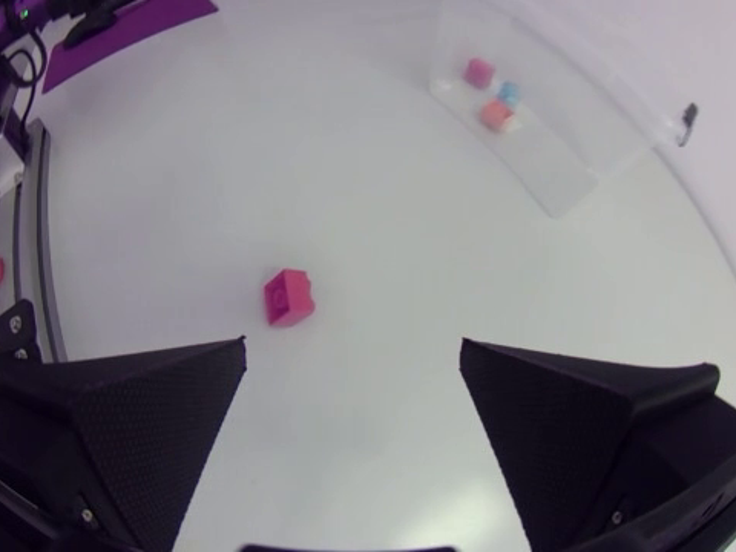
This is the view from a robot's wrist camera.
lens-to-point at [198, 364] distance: 3.3in.
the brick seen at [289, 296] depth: 9.1in.
